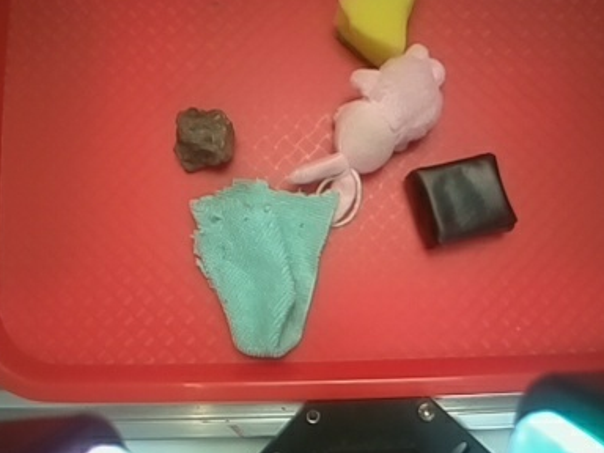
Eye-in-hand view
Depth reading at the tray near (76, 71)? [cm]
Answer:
Approx. 30.2 centimeters.
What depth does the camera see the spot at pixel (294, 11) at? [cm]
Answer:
Approx. 30.3 centimeters.
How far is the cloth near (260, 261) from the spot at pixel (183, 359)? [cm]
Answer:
Approx. 7.0 centimeters.
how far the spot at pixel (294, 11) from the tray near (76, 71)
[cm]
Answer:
Approx. 12.9 centimeters.
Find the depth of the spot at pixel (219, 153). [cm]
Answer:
Approx. 27.3 centimeters.
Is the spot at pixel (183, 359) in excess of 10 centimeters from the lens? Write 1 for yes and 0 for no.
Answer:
1
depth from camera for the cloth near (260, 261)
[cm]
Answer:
Approx. 26.6 centimeters.
